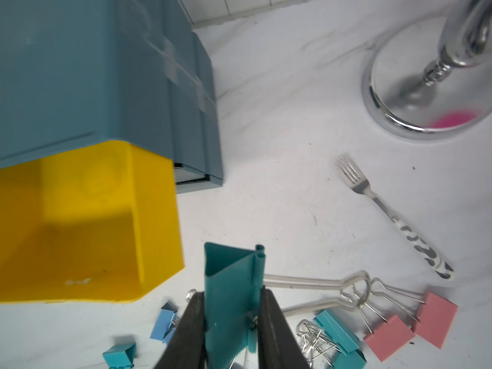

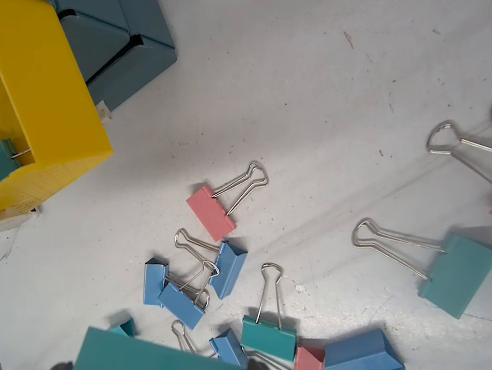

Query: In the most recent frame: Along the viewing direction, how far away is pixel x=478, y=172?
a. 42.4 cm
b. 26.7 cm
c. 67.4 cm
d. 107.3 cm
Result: b
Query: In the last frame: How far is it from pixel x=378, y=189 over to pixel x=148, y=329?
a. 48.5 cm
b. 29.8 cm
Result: b
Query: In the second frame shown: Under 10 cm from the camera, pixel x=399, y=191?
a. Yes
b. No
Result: b
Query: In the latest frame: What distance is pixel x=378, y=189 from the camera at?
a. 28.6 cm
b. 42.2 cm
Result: a
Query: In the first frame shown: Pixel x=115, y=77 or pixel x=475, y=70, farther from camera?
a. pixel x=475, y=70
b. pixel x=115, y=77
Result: a
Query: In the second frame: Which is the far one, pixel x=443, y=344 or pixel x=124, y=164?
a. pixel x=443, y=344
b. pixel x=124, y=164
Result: b
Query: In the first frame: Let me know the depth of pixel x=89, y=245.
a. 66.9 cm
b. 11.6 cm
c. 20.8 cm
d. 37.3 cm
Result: c
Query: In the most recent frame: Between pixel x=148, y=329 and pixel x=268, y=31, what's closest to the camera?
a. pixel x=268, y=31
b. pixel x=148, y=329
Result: a
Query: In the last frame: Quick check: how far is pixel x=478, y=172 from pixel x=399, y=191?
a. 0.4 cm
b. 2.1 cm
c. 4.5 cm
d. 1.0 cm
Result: c
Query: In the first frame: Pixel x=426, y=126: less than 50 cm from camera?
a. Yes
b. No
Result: a
